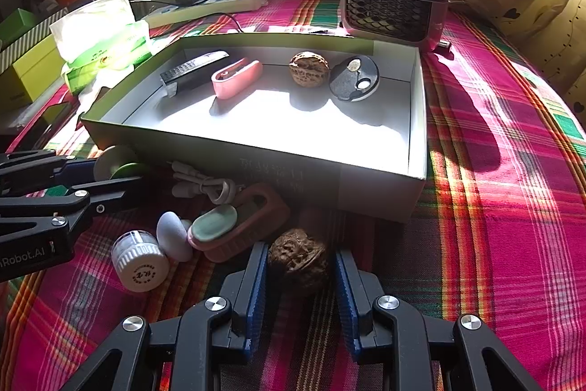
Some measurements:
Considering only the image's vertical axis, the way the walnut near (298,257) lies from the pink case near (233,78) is down.
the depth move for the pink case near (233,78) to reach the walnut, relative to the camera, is closer
